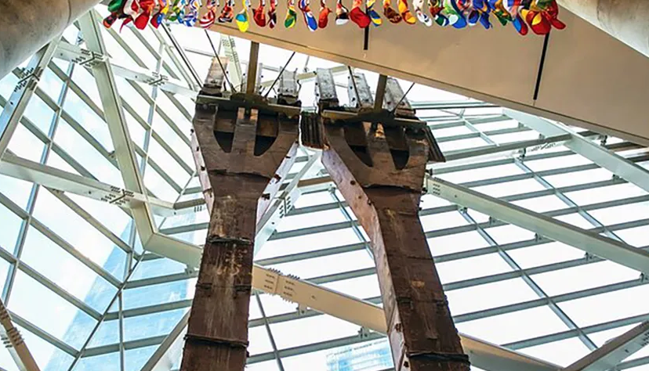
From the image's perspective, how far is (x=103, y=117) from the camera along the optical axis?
531 inches

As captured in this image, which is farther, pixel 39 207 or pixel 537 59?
pixel 39 207

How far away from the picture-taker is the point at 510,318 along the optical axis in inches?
443

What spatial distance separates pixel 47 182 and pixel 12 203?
1399 millimetres

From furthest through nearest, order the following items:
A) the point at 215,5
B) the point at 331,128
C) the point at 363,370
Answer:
the point at 363,370 → the point at 331,128 → the point at 215,5

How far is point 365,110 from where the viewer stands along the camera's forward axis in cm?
675

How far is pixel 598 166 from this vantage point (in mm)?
16392

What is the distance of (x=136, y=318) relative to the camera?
11.4 metres

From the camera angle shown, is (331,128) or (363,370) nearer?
(331,128)

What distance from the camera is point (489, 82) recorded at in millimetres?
6691

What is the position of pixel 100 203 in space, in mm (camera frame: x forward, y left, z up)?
(12451, 5129, -404)

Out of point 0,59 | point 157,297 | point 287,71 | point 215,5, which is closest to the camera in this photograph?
point 0,59

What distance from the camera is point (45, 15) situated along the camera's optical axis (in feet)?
12.7

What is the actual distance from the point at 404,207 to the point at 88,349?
7.99 m

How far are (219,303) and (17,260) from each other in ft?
23.0

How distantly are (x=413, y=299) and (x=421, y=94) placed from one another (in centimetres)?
1467

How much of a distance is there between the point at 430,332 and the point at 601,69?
4318 millimetres

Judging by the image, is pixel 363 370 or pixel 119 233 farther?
pixel 119 233

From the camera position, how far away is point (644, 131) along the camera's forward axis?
672cm

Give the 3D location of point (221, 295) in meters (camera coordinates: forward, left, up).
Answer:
(4.10, 0.77, -0.83)

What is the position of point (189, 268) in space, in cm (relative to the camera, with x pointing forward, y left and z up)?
(1267, 314, -192)

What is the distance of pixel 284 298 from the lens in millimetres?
8255

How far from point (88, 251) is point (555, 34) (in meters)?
9.56
